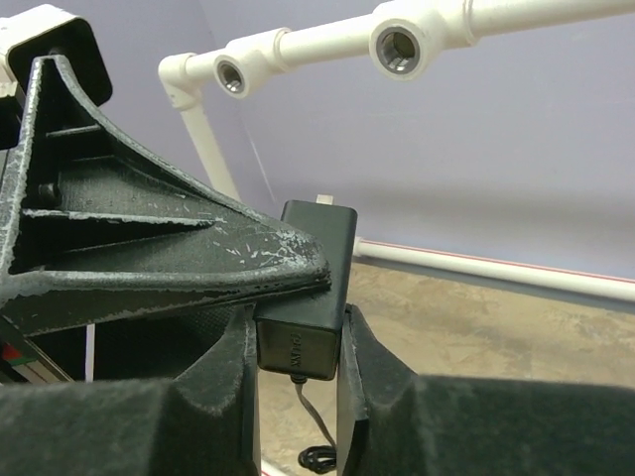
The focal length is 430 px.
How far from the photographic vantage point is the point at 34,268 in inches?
4.07

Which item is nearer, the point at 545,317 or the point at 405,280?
the point at 545,317

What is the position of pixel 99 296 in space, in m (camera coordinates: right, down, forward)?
(-0.052, 0.014, 0.101)

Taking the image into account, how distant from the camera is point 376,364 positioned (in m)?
0.094

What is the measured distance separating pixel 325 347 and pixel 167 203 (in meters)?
0.064

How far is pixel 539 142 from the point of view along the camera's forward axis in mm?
490

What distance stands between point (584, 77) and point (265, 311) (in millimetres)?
452

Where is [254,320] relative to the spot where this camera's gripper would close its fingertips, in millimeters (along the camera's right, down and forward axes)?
(-13, -5, -25)

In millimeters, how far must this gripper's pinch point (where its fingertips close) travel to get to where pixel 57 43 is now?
156

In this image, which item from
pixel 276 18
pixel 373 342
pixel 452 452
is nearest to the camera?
pixel 452 452

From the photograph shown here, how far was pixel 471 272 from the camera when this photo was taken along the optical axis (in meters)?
0.613

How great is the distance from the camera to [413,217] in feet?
2.143

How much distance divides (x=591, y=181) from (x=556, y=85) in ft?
0.383

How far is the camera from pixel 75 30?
0.605 ft

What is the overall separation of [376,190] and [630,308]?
0.354m

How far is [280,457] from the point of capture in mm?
476

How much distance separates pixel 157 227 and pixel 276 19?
0.543 m

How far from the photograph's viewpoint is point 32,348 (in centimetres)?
10.5

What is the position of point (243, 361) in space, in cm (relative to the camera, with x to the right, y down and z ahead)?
(-1.7, 2.8, 9.8)

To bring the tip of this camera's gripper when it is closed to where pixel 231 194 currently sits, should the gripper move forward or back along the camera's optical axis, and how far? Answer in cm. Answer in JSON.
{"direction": "forward", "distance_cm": 36.0}

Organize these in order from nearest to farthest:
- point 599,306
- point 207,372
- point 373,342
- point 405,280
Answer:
point 207,372 < point 373,342 < point 599,306 < point 405,280

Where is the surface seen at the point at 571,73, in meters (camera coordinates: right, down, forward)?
(0.253, -0.164, 0.434)

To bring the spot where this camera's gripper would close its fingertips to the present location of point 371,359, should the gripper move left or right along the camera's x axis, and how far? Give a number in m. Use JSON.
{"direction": "right", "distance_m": 0.017}

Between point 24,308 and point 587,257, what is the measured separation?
593 millimetres

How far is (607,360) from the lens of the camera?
1.512 ft

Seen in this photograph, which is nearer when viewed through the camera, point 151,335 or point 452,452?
point 452,452

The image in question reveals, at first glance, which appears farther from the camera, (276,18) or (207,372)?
(276,18)
